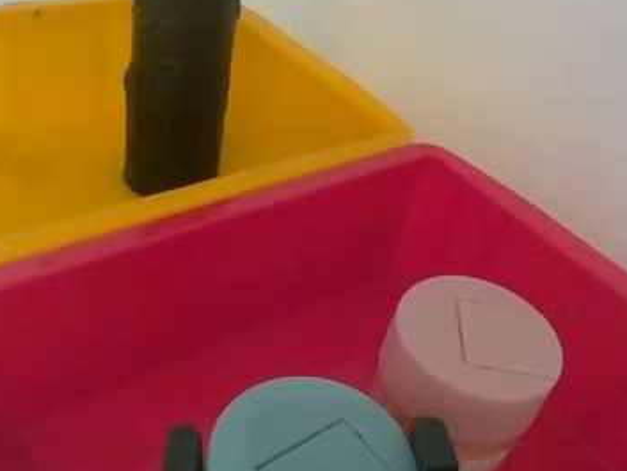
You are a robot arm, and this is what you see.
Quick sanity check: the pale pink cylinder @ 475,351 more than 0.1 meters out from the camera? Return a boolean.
True
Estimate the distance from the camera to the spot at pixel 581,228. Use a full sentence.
The estimated depth of the spot at pixel 581,228 from the camera is 0.326 meters.
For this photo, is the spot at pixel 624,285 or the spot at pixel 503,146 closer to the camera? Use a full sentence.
Depth-wise, of the spot at pixel 624,285 and the spot at pixel 503,146, the nearer is the spot at pixel 624,285.
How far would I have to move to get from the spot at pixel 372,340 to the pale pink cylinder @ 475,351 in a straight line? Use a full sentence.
The pale pink cylinder @ 475,351 lies at a distance from the spot at pixel 372,340 of about 0.105 meters.
